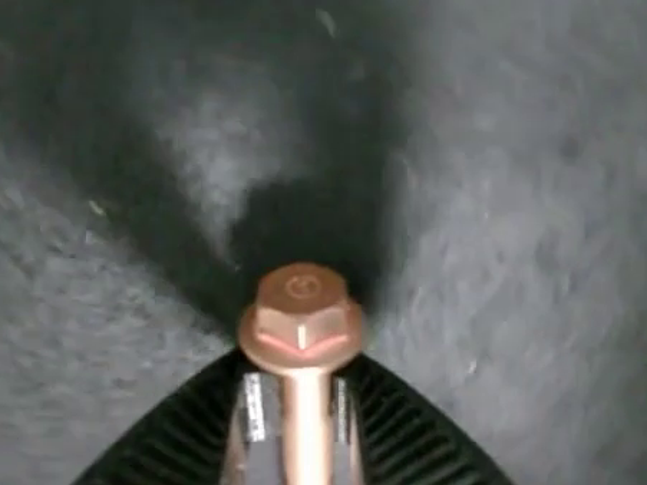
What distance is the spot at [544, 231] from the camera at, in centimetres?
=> approx. 10.7 centimetres
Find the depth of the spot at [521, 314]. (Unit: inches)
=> approx. 4.6 inches
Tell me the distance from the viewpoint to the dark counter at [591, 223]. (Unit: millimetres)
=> approx. 105 millimetres
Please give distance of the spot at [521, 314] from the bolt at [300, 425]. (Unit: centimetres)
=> approx. 4.5 centimetres
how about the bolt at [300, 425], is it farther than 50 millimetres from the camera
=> yep
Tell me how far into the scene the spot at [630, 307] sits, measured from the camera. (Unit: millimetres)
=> approx. 113 millimetres
